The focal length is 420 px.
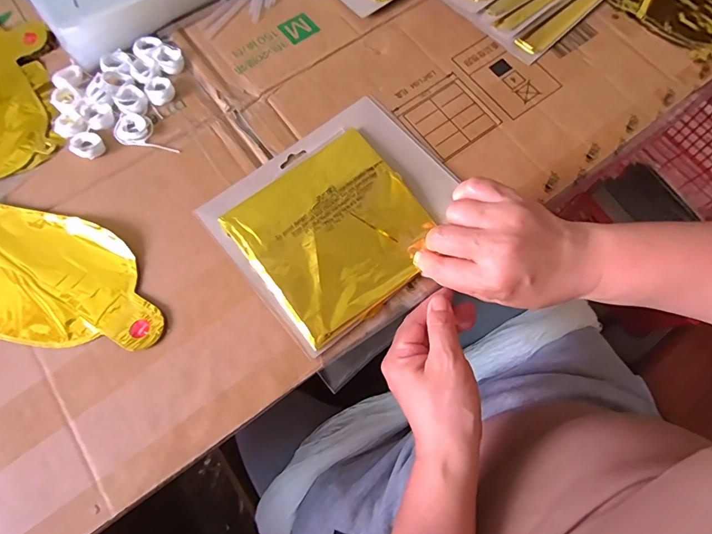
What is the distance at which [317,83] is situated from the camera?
1.341 ft

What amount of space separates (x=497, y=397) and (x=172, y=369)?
305 millimetres

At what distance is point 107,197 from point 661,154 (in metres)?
0.975

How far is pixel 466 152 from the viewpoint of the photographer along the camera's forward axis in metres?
0.384

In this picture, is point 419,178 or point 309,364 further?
point 419,178

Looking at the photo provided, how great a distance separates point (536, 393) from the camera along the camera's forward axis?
0.409 m

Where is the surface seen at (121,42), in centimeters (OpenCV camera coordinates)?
(-23.8, -22.8, 42.7)

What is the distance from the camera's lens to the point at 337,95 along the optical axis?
1.325 ft

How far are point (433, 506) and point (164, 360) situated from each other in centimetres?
22.1

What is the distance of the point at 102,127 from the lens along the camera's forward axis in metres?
0.397

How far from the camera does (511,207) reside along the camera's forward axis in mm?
279

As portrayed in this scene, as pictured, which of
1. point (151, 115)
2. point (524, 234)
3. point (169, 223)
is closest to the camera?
point (524, 234)

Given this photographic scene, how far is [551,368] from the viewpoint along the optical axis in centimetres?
48.0

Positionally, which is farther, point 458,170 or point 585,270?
point 458,170

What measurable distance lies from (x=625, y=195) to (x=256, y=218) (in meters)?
0.546

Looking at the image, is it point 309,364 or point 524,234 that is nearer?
point 524,234

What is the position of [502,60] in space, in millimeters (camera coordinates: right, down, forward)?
(145, -204, 416)

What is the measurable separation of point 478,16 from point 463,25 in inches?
0.77

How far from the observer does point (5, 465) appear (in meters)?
0.307

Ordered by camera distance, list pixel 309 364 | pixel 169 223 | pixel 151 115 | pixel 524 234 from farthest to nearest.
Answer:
pixel 151 115 > pixel 169 223 > pixel 309 364 > pixel 524 234

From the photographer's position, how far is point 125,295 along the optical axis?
34.0 centimetres

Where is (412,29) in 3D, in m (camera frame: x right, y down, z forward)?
(0.058, -0.243, 0.431)

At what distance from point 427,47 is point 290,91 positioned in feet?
0.480
